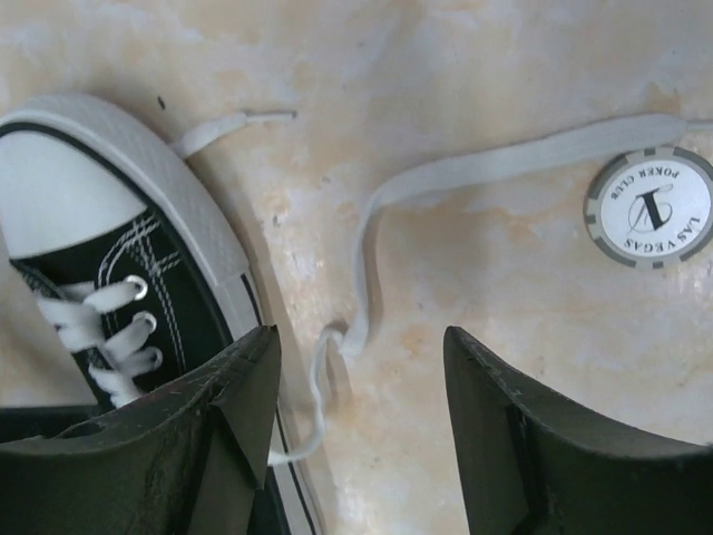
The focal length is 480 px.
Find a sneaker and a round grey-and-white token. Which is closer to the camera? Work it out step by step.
Sneaker: at (129, 262), depth ~ 17.9 cm
Round grey-and-white token: at (654, 203), depth ~ 15.4 cm
Depths: 15.4 < 17.9
Answer: round grey-and-white token
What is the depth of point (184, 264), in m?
0.181
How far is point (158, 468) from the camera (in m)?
0.065
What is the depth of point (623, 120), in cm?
15.1
